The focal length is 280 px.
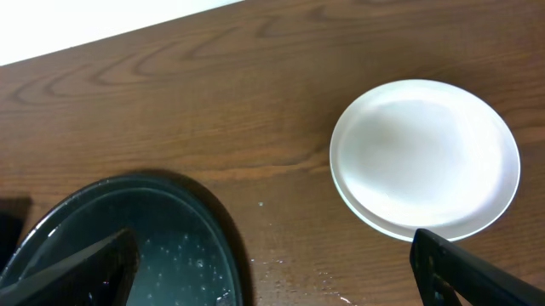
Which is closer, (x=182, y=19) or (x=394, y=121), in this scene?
(x=394, y=121)

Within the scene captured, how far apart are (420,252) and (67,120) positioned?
58.8 cm

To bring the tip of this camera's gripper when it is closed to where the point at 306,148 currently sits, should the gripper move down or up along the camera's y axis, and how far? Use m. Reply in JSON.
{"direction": "up", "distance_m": 0.040}

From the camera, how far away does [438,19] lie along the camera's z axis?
391 mm

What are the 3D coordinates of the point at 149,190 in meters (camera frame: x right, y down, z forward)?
(-0.169, 0.055, 0.387)

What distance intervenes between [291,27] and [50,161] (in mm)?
465

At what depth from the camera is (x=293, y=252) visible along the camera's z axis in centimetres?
31.7

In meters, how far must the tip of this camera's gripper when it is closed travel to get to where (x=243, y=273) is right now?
0.252

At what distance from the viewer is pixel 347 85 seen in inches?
15.18

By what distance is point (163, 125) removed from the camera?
0.437m

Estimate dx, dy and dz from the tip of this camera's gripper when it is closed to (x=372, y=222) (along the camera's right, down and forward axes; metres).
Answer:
(0.110, 0.041, 0.201)

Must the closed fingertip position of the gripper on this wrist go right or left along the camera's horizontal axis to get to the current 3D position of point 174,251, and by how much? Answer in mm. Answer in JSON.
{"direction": "left", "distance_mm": 120}

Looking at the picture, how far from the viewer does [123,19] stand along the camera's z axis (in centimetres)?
52.3

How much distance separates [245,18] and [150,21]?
0.195 meters

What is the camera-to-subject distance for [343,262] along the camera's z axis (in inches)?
11.83

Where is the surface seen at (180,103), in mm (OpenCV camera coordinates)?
(-146, -79, 447)

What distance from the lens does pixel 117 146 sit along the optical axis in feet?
1.458

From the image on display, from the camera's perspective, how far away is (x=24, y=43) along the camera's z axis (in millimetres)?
563

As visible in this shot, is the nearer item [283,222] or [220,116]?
[283,222]

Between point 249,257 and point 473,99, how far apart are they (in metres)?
0.314

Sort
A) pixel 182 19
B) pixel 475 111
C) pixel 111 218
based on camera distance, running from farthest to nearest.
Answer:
1. pixel 182 19
2. pixel 111 218
3. pixel 475 111

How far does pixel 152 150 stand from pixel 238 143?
0.465 feet

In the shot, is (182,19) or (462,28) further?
(182,19)

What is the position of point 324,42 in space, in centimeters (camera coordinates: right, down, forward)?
(8.3, -16.8, 42.3)

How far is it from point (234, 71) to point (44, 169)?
0.362 m

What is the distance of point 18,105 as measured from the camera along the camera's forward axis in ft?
1.791

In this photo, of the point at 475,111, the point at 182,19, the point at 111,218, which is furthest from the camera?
the point at 182,19
